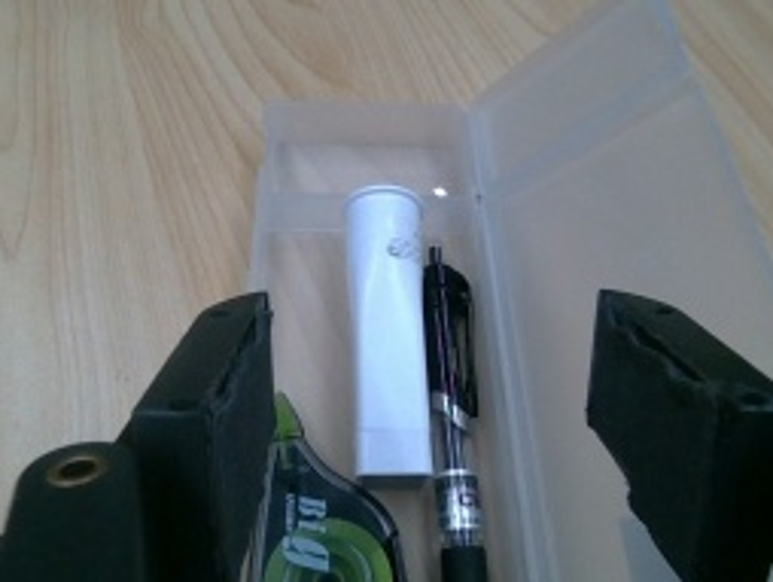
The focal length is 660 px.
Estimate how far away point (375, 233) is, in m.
0.200
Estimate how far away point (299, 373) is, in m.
0.201
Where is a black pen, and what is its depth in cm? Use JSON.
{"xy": [445, 291], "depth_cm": 20.6}
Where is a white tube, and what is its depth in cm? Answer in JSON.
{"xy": [384, 208], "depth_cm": 20.3}
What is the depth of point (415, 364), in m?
0.185
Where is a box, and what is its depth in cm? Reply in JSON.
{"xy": [573, 178], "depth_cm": 20.5}
